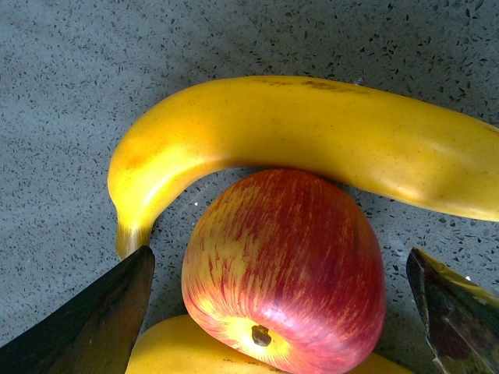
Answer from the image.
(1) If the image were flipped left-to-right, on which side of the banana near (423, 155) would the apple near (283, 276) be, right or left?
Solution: right
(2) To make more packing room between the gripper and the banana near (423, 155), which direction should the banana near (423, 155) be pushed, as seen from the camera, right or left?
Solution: right
